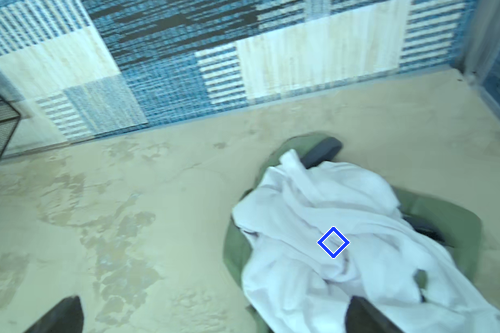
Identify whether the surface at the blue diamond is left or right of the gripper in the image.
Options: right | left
right
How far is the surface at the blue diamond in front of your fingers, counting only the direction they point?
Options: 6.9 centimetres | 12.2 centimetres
12.2 centimetres
